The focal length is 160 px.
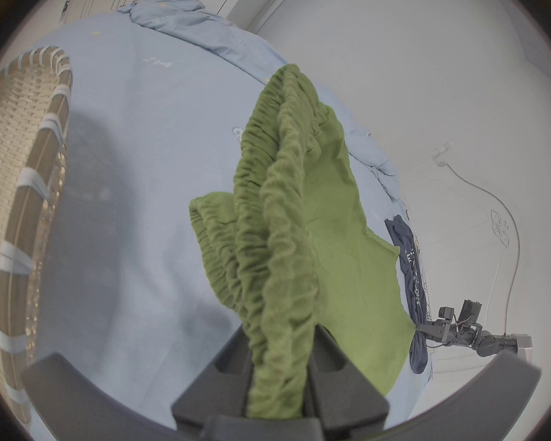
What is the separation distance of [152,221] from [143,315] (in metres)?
0.068

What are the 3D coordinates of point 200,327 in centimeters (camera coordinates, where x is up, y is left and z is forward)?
(-7.7, 5.5, 9.6)

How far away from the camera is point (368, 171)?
0.624m

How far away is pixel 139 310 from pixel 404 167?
1602 mm

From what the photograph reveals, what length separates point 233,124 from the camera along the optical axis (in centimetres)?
20.8

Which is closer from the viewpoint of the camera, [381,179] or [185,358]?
[185,358]

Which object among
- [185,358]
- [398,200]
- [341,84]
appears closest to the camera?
[185,358]

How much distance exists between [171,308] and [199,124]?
194mm

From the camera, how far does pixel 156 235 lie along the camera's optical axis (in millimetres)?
104

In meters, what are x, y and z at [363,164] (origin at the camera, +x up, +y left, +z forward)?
(0.242, -0.373, 0.615)

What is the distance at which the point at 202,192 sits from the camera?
142 millimetres

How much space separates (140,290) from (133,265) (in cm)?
1.8

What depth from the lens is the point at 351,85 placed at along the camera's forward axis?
1.025 metres

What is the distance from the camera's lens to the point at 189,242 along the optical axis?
0.118 meters

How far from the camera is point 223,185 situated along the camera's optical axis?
158mm

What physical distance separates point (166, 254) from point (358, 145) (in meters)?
0.659

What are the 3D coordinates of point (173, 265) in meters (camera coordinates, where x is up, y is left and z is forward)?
(-0.032, 0.075, 0.104)

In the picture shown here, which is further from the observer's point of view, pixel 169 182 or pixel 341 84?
pixel 341 84

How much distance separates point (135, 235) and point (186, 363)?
0.321 ft

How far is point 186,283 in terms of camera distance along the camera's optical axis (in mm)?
104

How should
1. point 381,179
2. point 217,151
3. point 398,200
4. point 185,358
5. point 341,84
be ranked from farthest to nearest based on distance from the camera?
point 341,84 > point 398,200 > point 381,179 > point 217,151 > point 185,358

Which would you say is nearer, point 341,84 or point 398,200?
point 398,200

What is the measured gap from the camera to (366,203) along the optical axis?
42.4cm
